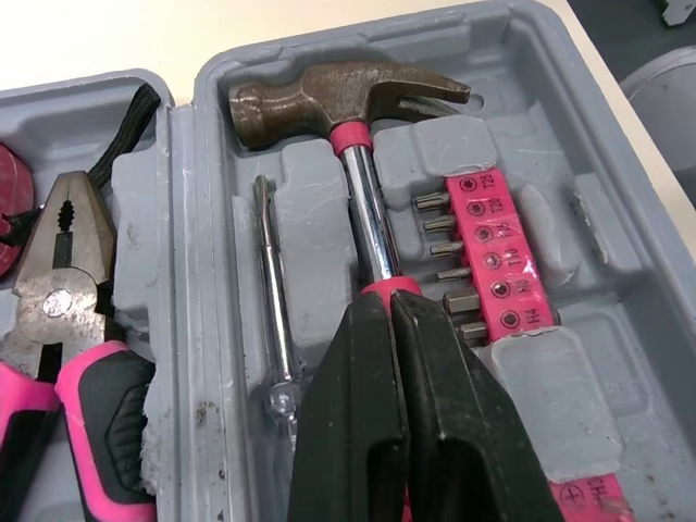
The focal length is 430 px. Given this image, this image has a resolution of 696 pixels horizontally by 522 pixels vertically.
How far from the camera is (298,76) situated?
140 mm

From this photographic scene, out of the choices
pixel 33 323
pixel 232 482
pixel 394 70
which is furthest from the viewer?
pixel 394 70

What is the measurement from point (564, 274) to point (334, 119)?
0.079m

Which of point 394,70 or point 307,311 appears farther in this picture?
point 394,70

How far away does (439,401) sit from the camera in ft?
0.202

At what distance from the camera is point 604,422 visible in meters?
0.093

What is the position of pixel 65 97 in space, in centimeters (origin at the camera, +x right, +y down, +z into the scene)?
(-9.5, -5.5, 14.2)

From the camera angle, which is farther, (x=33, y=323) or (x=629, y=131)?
(x=629, y=131)

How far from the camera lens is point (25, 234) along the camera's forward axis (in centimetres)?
13.1

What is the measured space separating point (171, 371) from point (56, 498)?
0.137ft

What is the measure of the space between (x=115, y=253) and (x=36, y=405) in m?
0.043

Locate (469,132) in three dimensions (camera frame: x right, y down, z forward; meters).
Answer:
(0.035, -0.038, 0.124)

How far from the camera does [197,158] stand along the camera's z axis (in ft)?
0.415

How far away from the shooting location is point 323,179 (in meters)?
0.125

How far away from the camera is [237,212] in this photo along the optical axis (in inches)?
4.80

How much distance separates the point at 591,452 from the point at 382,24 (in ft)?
0.442

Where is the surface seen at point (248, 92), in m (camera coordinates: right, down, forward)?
(-0.032, -0.054, 0.136)

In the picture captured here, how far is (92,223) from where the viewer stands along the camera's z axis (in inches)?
4.93

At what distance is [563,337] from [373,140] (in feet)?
0.249

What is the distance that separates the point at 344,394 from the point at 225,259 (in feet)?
0.202

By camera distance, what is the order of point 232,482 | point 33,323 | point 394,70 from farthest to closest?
point 394,70, point 33,323, point 232,482

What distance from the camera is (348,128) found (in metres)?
0.130

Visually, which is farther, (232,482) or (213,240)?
(213,240)
